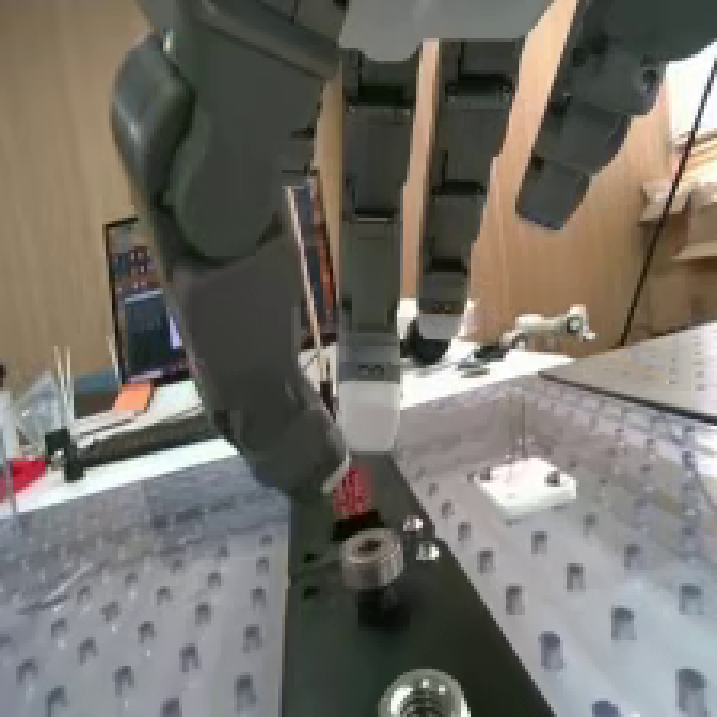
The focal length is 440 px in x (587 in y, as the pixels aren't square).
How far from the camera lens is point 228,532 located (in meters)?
0.266

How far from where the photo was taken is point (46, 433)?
102.5 centimetres

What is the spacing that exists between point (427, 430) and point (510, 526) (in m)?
0.163

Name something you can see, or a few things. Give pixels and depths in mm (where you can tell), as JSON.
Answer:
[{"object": "bearing", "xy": [372, 558], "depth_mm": 153}, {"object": "similar metal ring", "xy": [420, 696]}]

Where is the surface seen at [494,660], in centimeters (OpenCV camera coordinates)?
(3.8, 6.6, 12.5)

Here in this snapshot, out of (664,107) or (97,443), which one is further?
(664,107)

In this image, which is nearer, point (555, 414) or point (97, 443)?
point (555, 414)

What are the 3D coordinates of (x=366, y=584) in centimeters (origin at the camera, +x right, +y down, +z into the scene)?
(0.1, 5.9, 15.2)

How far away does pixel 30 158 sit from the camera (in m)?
2.471

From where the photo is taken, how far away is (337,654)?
0.140 meters

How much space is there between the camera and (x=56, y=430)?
0.997 m

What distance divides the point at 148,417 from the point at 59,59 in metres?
2.187

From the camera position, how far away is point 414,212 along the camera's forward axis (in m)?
2.600

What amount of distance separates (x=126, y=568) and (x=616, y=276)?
3263mm

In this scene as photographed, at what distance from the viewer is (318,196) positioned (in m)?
1.063

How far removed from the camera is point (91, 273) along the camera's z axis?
2532mm

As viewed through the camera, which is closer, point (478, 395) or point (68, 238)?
point (478, 395)

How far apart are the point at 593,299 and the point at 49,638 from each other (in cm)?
319.3
